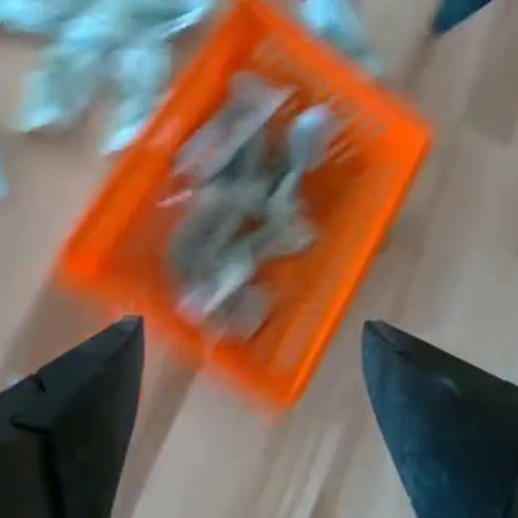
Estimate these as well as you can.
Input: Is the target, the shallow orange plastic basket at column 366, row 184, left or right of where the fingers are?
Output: right
